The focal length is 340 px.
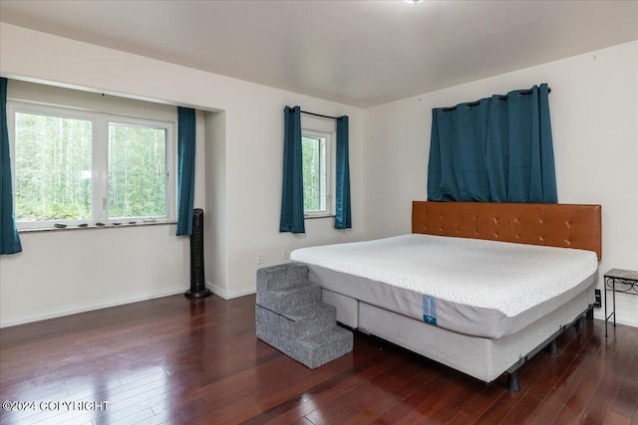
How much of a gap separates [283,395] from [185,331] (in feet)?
4.45

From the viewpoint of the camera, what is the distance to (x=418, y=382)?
7.01 feet

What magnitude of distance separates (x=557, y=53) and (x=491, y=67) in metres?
0.56

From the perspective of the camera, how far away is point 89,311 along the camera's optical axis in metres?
3.49

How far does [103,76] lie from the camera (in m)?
3.07

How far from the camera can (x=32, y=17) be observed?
8.33ft

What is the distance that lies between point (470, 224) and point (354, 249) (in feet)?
5.29

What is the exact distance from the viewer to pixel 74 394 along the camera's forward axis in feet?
6.68

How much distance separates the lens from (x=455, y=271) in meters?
2.28

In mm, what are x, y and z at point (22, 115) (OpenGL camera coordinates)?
(-2797, 912, -3240)

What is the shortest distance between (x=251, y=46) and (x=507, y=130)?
2.71 m

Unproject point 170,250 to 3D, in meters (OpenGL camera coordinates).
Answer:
(-1.77, -0.45, -4.11)

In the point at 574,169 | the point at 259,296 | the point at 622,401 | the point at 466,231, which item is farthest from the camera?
the point at 466,231

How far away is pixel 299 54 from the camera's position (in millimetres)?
3217

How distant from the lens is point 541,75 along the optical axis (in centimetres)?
346

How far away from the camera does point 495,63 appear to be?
342cm

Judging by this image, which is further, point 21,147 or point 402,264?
point 21,147

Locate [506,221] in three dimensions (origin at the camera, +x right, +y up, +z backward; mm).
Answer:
(1962, -94, -3588)

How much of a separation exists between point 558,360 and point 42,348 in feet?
12.5

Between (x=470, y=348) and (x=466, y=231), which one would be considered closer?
(x=470, y=348)

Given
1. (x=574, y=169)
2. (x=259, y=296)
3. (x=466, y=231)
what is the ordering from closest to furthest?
(x=259, y=296) < (x=574, y=169) < (x=466, y=231)

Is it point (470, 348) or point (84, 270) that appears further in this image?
point (84, 270)

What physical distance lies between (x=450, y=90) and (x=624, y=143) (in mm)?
1838
